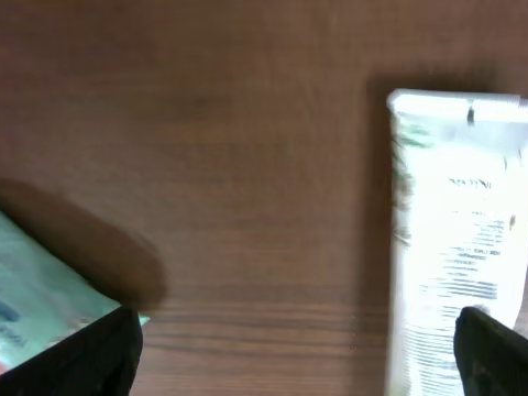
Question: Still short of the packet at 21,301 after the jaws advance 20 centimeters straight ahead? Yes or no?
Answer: no

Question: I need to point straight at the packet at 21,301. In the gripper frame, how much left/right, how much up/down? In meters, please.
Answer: left by 0.144 and down by 0.058

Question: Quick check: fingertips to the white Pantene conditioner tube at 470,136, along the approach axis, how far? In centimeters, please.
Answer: 9.9

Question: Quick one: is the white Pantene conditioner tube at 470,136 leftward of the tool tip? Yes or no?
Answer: no

